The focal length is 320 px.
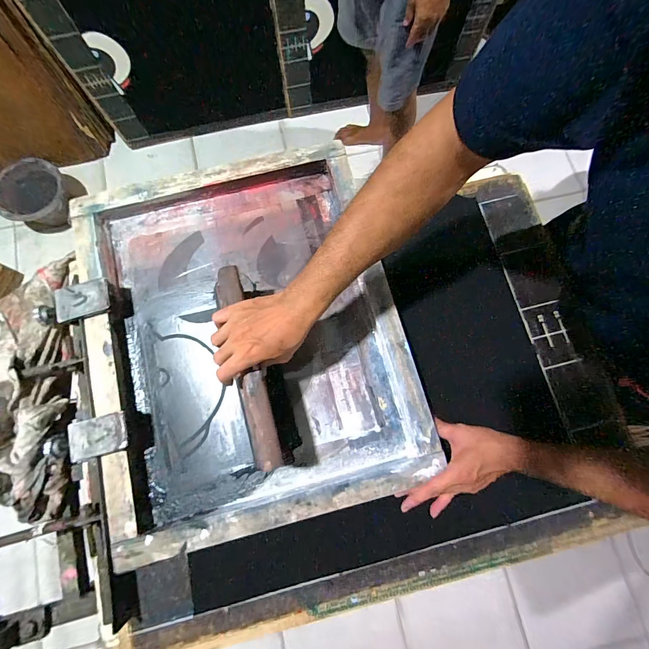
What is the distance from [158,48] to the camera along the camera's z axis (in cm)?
112.3

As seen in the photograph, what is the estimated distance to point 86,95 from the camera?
119.9cm

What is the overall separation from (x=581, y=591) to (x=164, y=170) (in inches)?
95.87

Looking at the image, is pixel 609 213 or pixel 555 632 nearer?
pixel 609 213

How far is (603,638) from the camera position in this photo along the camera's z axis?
3.699 ft

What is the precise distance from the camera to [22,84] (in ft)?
3.73

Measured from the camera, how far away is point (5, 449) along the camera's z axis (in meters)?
0.50

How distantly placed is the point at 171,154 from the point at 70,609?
162.4 centimetres

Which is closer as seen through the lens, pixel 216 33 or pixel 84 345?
pixel 84 345

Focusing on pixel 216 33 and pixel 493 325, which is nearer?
pixel 493 325

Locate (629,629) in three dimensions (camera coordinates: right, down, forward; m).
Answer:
(1.058, 1.056, 1.126)

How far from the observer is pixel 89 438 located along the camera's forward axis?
453 mm

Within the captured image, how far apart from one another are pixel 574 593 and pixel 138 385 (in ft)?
5.35

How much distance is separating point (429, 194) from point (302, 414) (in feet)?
1.16

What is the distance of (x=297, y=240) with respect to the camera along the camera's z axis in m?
0.56

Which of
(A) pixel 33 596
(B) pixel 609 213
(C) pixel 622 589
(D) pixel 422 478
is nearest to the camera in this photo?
(D) pixel 422 478

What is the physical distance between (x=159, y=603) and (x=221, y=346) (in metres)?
0.38

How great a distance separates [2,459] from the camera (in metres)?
0.48

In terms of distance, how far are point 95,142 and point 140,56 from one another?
433 millimetres

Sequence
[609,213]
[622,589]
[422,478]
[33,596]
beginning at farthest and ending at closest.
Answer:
[622,589] > [33,596] > [609,213] > [422,478]

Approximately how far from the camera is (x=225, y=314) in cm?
41.4

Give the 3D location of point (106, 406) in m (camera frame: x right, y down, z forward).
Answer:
(-0.320, 0.121, 0.477)

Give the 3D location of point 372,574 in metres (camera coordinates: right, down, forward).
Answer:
(0.069, 0.357, 0.464)
